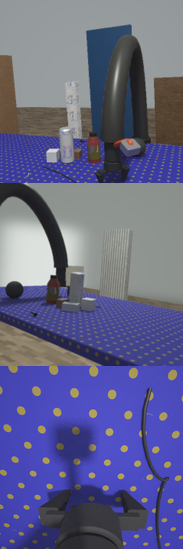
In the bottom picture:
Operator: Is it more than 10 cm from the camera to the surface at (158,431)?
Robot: Yes.
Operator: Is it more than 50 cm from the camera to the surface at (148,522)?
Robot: No.
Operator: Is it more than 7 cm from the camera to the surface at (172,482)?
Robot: Yes.
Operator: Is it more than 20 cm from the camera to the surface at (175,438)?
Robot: No.
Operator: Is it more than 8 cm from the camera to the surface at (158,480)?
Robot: Yes.
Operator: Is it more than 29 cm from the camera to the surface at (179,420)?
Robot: No.
